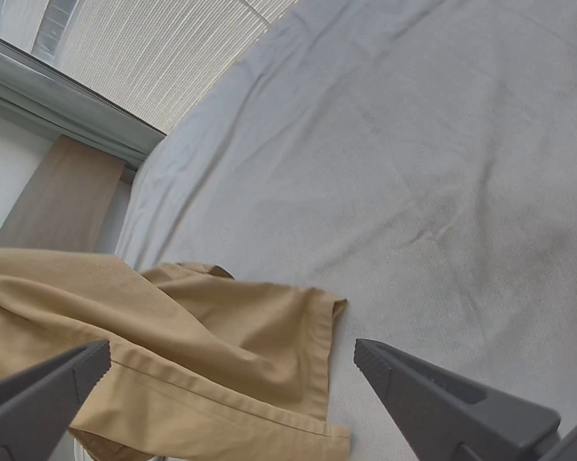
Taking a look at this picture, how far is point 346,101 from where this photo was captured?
38.8 cm

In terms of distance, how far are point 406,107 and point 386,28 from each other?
0.207 m

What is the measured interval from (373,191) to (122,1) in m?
1.238

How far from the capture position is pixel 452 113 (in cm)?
26.3

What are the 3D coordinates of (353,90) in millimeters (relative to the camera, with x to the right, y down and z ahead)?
(109, -216, 385)

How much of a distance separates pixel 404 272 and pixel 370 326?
6.0 cm

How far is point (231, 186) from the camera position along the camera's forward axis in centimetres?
52.2

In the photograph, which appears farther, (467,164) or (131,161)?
(131,161)

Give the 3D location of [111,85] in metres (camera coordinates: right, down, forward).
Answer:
(-0.843, -0.719, 0.982)

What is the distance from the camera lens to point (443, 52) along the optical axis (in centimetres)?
29.3

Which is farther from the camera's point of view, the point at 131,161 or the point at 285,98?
the point at 131,161

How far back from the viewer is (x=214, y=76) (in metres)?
1.067

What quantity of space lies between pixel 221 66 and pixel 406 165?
109.1cm

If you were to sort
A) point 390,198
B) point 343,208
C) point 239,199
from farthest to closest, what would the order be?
1. point 239,199
2. point 343,208
3. point 390,198

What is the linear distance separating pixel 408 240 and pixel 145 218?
858 mm

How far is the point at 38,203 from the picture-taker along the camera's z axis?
0.785m

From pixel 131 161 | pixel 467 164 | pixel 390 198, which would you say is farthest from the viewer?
pixel 131 161

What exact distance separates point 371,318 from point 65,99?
138.1 centimetres

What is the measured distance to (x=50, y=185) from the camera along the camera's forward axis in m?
0.852

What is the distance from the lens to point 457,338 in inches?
7.73

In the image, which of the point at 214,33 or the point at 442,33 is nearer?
the point at 442,33

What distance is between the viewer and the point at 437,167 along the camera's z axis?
25.9cm

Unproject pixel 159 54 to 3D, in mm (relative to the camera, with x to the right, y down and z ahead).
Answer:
(-547, -795, 934)
